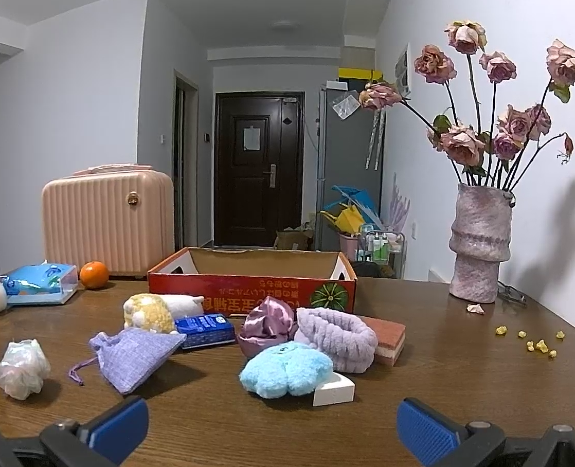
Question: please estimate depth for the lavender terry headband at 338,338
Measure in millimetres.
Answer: approximately 412mm

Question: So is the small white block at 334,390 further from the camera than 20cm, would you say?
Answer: yes

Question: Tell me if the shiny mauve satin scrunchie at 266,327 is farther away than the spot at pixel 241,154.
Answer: no

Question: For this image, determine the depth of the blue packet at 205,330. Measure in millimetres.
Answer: approximately 476mm

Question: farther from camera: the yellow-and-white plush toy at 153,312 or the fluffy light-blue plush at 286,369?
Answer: the yellow-and-white plush toy

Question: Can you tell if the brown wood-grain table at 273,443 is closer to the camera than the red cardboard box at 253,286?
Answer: yes

